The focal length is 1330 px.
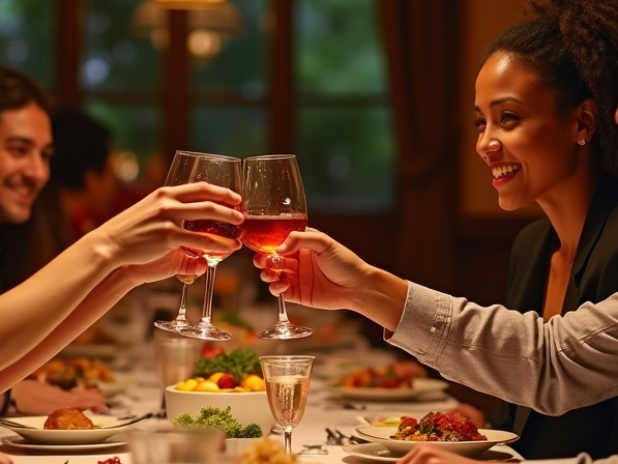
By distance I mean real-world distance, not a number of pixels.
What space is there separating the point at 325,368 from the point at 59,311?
193cm

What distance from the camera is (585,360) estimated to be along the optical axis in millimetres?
2565

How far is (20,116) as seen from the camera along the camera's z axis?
4289 millimetres

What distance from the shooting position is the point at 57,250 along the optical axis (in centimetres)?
493

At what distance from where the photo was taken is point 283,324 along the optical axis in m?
2.59

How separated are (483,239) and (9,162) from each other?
4475mm

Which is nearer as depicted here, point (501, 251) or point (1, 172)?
point (1, 172)

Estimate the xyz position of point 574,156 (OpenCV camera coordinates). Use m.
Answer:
(0.58, -0.16, 2.92)

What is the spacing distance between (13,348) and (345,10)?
21.6ft

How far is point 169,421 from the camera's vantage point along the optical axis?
8.94 feet

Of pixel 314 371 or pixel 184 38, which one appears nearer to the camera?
pixel 314 371

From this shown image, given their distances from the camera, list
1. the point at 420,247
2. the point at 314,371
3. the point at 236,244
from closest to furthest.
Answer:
the point at 236,244, the point at 314,371, the point at 420,247

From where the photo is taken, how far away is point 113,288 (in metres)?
2.60

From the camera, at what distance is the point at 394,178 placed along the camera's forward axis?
856 centimetres

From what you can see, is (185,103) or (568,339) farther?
(185,103)

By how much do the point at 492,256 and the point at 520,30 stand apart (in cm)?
535

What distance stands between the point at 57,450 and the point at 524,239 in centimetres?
133

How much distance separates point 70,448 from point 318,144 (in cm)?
613

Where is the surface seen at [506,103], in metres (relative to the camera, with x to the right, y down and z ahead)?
(0.43, -0.28, 2.92)

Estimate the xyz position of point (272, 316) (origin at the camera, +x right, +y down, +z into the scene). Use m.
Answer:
(-0.16, 0.36, 5.75)

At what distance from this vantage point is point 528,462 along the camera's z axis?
2002mm

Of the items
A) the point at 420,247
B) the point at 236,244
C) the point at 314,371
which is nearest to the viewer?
the point at 236,244

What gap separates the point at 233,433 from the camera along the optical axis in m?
2.46
